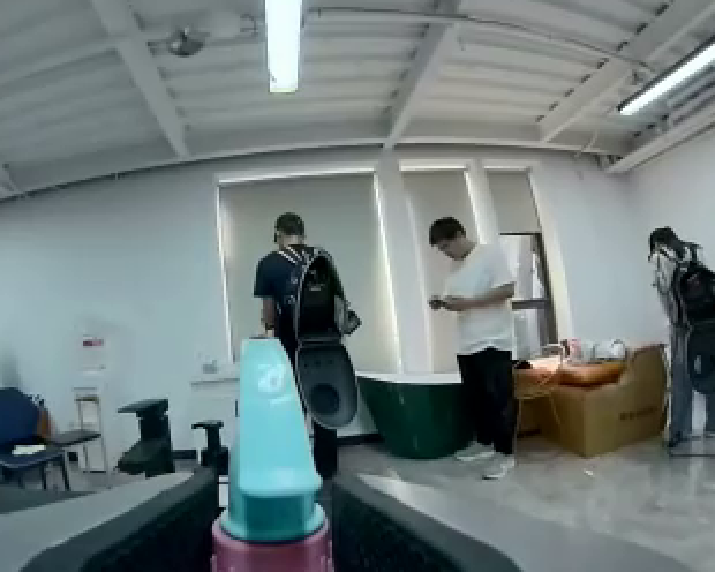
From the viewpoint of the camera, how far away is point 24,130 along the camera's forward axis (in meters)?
1.92

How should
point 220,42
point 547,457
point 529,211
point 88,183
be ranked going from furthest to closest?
point 529,211, point 88,183, point 547,457, point 220,42

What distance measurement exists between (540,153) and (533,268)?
1305 millimetres

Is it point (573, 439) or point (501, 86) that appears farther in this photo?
point (501, 86)

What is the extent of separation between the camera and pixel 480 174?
12.039 feet

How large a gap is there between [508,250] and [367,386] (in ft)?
7.30

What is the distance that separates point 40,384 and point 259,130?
3254 mm

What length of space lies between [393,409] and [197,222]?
2.37 meters

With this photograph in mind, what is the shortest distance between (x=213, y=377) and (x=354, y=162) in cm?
241.7

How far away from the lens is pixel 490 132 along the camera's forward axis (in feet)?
11.50

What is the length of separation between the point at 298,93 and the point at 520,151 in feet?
8.55

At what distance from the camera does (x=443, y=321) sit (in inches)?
133.99

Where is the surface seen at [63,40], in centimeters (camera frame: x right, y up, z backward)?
(-167.4, 156.0, -138.2)

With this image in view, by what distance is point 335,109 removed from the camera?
9.705 ft

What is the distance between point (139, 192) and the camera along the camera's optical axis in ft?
9.44

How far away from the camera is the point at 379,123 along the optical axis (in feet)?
10.62

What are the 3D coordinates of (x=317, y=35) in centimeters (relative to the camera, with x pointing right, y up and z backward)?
(-19.6, 168.1, -207.1)

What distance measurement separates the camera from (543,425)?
2.63 m

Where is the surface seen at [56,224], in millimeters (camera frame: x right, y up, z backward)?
(-2932, 658, -2613)

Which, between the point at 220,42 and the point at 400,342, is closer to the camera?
the point at 220,42

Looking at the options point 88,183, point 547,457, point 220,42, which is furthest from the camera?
point 88,183

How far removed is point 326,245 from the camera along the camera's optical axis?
3.33 metres

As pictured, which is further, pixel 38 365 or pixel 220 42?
pixel 38 365
